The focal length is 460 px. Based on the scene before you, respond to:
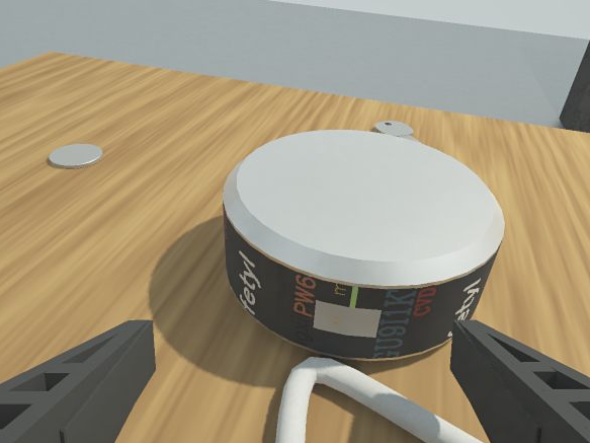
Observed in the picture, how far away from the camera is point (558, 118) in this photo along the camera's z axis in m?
2.16

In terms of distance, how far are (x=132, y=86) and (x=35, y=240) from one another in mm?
163

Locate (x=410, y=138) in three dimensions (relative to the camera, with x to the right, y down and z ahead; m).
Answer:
(0.063, -0.045, 0.247)

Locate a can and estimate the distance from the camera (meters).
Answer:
(358,242), 0.112 meters

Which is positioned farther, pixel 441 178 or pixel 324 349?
pixel 441 178

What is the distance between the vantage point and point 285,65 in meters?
2.62

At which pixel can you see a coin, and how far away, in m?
(75,156), 0.211 m

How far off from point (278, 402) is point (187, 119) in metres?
0.19

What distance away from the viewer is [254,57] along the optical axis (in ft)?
8.90

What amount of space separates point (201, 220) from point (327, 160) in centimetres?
5.9

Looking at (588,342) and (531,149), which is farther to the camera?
(531,149)

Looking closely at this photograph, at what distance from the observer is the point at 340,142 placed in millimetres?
160

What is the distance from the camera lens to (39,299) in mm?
140

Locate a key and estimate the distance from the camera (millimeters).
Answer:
(395,130), 254 millimeters

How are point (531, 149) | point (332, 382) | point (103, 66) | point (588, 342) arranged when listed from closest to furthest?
point (332, 382) → point (588, 342) → point (531, 149) → point (103, 66)

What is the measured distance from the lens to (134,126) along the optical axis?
0.25 metres

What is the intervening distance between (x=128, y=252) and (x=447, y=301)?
4.21 inches

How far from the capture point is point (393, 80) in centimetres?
249.8

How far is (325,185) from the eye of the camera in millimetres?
135

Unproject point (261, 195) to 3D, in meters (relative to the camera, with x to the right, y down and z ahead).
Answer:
(-0.009, -0.007, 0.129)
